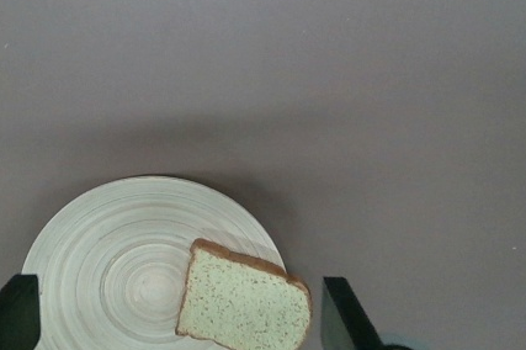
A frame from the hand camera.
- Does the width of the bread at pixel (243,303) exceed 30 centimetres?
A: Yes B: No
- B
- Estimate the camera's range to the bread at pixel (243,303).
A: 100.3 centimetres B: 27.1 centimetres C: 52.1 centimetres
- C
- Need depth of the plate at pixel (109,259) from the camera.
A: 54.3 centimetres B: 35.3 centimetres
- A
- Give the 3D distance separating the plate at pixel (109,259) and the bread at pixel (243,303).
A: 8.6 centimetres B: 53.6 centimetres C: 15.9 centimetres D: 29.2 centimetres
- C
